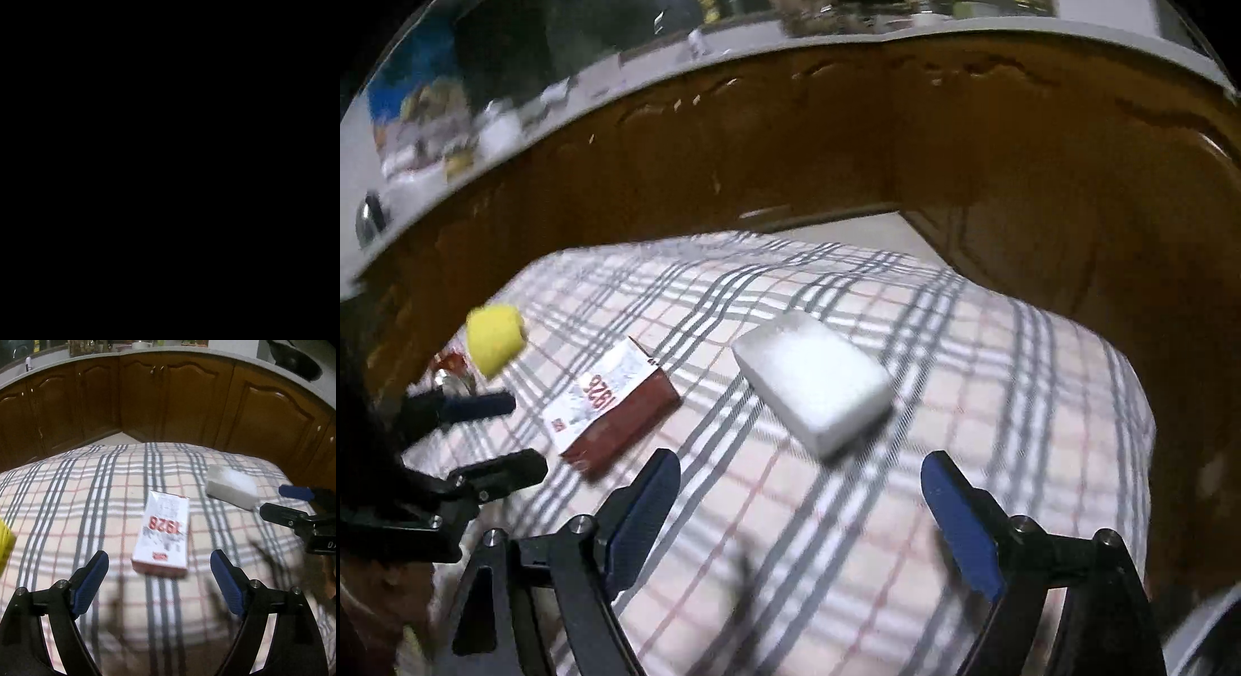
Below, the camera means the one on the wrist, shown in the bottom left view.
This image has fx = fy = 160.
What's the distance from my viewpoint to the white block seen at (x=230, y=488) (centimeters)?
Its depth is about 20.5 centimeters.
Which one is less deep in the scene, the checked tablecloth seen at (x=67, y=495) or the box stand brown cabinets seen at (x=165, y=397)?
It's the checked tablecloth.
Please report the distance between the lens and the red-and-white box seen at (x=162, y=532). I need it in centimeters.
Approximately 15.1 centimeters.
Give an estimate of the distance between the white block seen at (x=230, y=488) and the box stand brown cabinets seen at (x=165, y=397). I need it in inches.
Roughly 34.3 inches in a straight line.
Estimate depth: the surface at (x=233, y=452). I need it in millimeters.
Roughly 724 millimeters.
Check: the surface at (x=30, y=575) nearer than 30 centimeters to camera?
Yes
